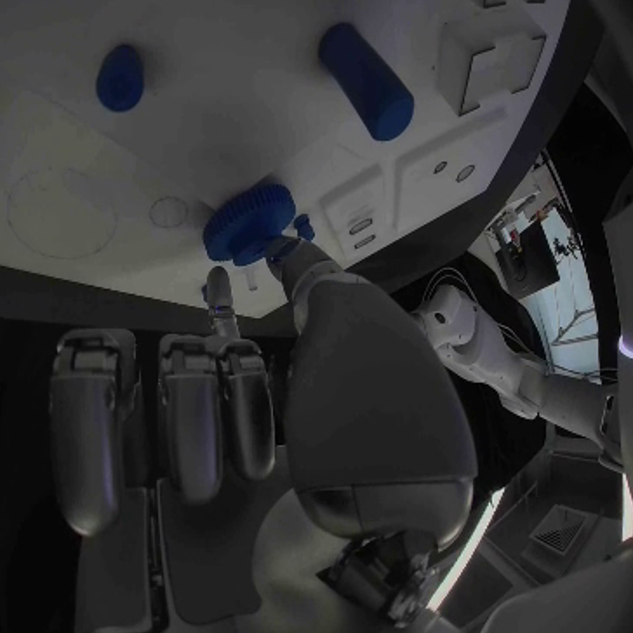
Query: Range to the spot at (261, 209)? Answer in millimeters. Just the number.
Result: 114
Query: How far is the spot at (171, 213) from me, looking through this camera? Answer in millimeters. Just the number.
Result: 113
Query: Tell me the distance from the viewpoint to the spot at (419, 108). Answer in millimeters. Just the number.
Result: 123
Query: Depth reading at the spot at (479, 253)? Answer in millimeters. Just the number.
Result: 1306
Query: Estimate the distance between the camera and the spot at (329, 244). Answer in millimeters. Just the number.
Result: 241
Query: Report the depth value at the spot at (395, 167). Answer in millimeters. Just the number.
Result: 167
